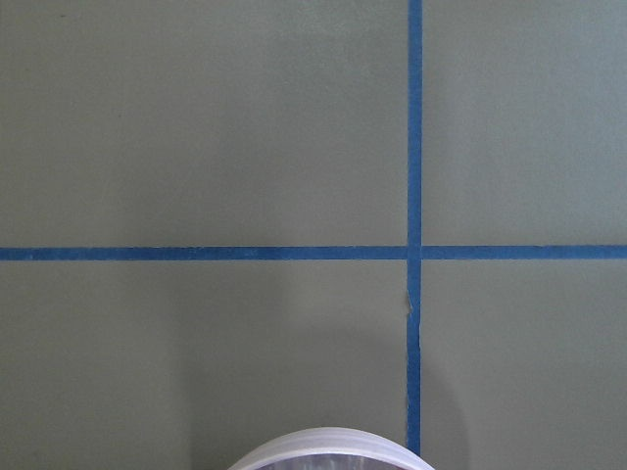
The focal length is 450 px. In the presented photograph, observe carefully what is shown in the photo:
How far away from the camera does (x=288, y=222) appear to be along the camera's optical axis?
335mm

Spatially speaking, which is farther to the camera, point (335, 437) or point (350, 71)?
point (350, 71)

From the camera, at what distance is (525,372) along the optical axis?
331 millimetres

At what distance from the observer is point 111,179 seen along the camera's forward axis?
1.113 ft

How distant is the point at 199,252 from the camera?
33.8cm

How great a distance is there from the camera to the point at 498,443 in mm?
332

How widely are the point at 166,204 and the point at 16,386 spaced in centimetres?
18.3

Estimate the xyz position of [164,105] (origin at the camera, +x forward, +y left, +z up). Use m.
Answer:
(0.336, 0.112, 0.095)

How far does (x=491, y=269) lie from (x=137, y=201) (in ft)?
0.873

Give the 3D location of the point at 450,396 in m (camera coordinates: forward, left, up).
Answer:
(0.333, -0.100, -0.120)

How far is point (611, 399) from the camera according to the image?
328 mm

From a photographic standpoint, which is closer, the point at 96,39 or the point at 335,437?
the point at 335,437

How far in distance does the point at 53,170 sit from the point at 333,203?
8.36 inches

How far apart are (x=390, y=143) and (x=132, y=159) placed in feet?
0.628

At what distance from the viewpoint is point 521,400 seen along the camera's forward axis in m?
0.331

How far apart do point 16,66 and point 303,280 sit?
0.886ft

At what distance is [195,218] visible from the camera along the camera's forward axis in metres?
0.338

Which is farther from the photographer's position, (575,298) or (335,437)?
(575,298)

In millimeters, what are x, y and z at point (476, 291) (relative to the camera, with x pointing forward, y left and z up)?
(330, -118, -42)

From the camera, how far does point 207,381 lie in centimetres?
34.0

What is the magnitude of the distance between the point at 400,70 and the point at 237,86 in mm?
119
